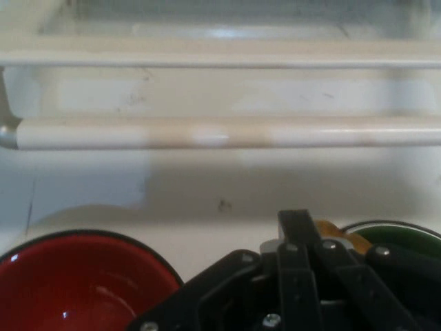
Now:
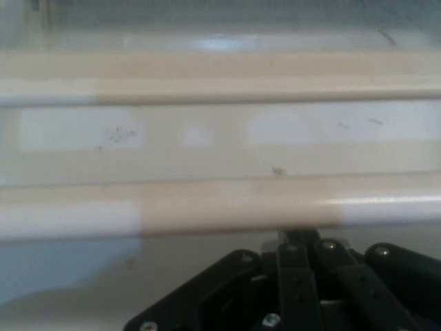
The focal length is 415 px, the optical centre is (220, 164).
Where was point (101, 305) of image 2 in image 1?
[121, 217]
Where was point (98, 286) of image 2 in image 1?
[119, 205]
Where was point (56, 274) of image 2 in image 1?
[89, 196]
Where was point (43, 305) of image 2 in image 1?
[81, 216]
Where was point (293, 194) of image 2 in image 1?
[246, 127]
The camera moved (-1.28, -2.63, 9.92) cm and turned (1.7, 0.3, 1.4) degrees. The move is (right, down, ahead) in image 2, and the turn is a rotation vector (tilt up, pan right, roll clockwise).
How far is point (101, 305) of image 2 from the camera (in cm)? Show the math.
In image 1: (121, 217)
Lens distortion: small
With the camera's turn undone = (121, 217) rotated by (-1.7, -0.3, -1.4) degrees = (120, 232)
Shift in y = 232 - 305 = -73 px
Pixels from centre = 232 - 164 = 68 px
Depth = (focal length · move down - pixels from centre · move ahead) / shift = (415 · (-2.63) - 68 · 9.92) / (-73) = (-1091.45 - 674.56) / (-73) = -1766.01 / (-73) = 24.2 cm
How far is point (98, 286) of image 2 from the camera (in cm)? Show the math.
In image 1: (119, 205)
Lens distortion: small
With the camera's turn undone = (119, 205) rotated by (-1.7, -0.3, -1.4) degrees = (118, 220)
Shift in y = 220 - 286 = -66 px
Pixels from centre = 220 - 164 = 56 px
Depth = (focal length · move down - pixels from centre · move ahead) / shift = (415 · (-2.63) - 56 · 9.92) / (-66) = (-1091.45 - 555.52) / (-66) = -1646.97 / (-66) = 25.0 cm
